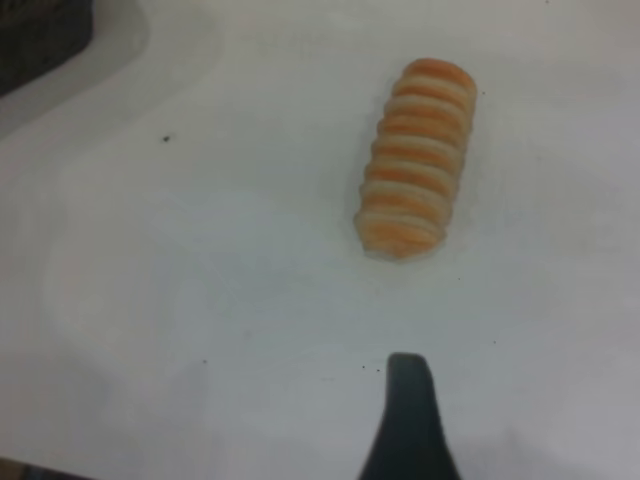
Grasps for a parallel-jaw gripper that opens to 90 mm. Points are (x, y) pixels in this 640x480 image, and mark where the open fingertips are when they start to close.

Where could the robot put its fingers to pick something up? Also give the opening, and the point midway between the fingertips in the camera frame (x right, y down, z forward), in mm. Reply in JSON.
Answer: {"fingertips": [[357, 150], [476, 175]], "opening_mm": 85, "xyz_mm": [71, -58, 431]}

